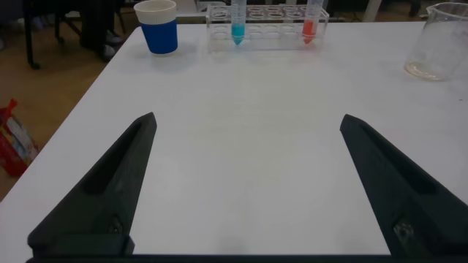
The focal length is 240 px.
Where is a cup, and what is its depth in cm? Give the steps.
Pixel: (155, 31)
Edge pixels: (142, 27), (176, 26)
Span in the image = sqrt((176 - 142)^2 + (27 - 26)^2) = 34 px
Real span: about 6.3 cm
Distance = focal length * real span / span in the image = 240 * 6.3 / 34 = 44.5 cm
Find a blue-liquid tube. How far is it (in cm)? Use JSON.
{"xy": [238, 32], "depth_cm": 47.3}
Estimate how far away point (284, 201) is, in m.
0.245
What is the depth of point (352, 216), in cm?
23.3
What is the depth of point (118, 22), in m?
2.659
